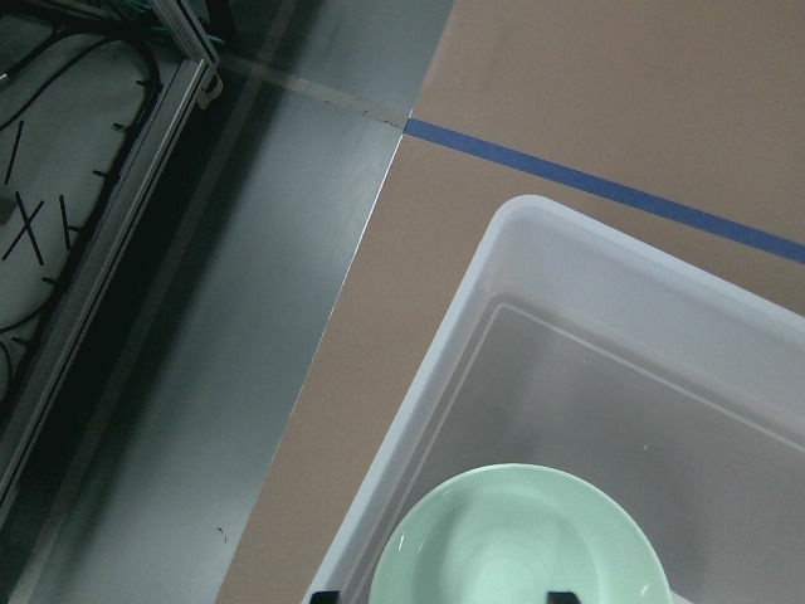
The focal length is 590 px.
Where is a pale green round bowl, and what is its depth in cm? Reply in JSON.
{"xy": [510, 534], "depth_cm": 27.6}
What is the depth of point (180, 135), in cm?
109.4
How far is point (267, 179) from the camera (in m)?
1.06
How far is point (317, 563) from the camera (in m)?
0.28
